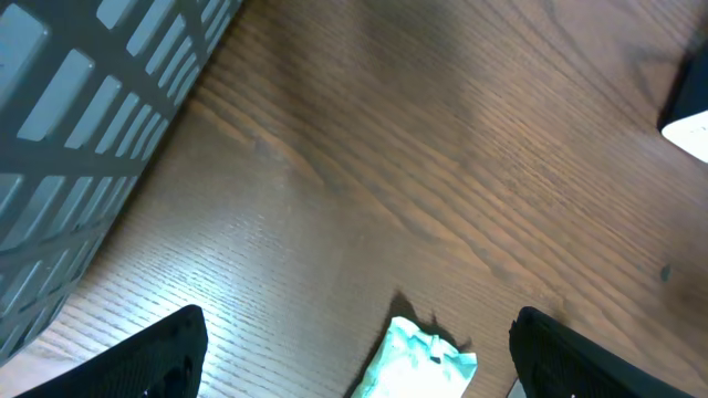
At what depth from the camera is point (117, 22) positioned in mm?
110

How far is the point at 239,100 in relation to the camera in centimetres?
26.2

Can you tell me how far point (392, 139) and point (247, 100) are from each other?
11.4 cm

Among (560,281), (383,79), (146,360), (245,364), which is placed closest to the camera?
(146,360)

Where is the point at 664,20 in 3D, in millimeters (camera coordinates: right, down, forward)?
(300, -175, 347)

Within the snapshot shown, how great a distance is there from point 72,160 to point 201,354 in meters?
0.086

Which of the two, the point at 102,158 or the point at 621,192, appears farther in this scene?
the point at 621,192

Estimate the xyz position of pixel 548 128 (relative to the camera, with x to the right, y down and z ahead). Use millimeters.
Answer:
(171, -63, 319)

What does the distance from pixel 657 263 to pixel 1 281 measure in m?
0.473

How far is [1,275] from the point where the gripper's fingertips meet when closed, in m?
0.121

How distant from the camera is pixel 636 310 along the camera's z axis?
0.341 metres

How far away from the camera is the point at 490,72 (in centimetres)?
30.6

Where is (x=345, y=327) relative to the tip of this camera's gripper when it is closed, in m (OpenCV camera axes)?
(-0.008, 0.066, 0.184)

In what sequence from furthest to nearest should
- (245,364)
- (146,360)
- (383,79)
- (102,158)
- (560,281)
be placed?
(560,281) → (383,79) → (245,364) → (102,158) → (146,360)

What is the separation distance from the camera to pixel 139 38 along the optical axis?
129 millimetres

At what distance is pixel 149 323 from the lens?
249 mm

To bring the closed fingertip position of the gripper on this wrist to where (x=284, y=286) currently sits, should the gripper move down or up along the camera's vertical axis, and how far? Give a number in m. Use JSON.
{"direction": "down", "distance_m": 0.032}

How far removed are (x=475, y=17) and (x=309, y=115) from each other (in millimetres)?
167

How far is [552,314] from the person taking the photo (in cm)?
32.0

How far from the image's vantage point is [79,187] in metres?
0.143

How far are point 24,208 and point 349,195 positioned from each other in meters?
0.194

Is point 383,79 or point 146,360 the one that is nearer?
point 146,360

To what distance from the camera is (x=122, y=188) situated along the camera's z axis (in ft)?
0.687

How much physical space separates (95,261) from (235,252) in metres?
0.091

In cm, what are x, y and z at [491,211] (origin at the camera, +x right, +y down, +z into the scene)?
(11.5, 1.0, 30.7)

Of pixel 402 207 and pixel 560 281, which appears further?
pixel 560 281

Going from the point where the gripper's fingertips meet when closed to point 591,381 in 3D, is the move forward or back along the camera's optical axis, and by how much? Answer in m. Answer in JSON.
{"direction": "back", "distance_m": 0.031}
